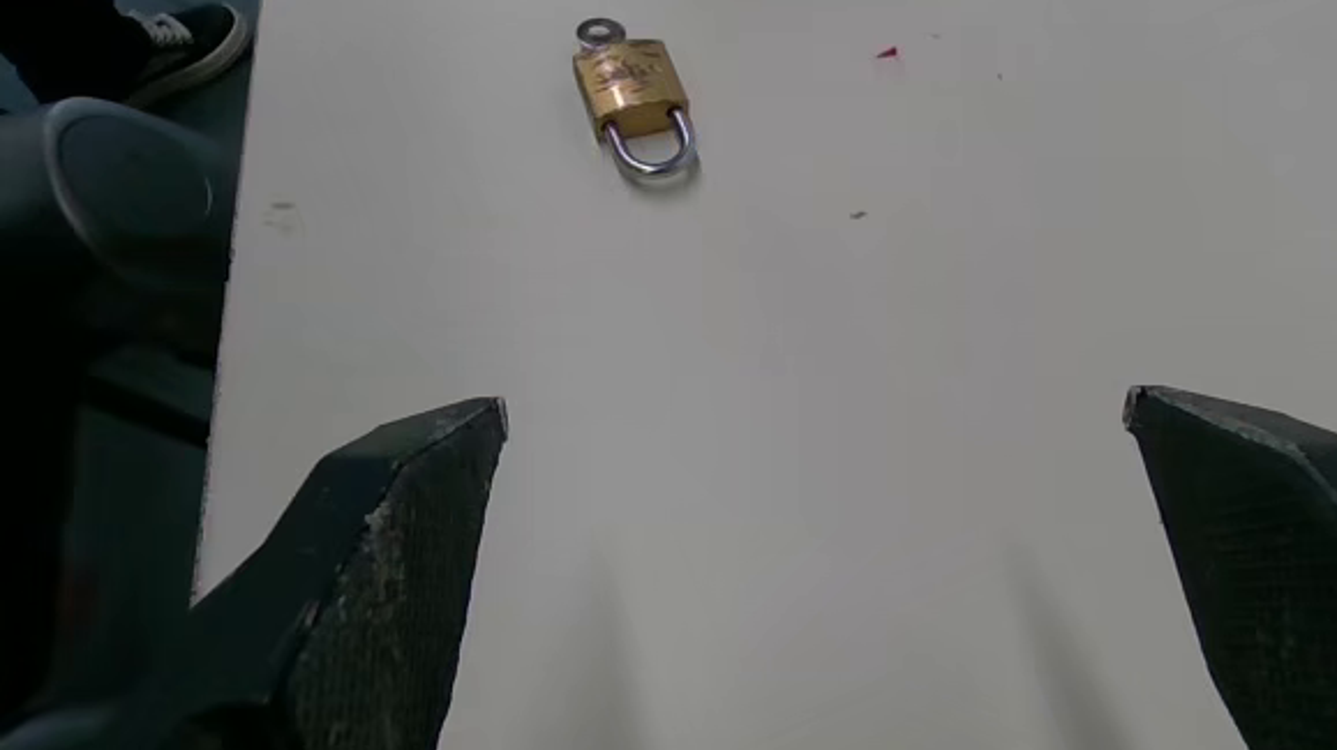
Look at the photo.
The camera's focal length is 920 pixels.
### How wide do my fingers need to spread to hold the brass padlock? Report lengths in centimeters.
2.3 centimeters

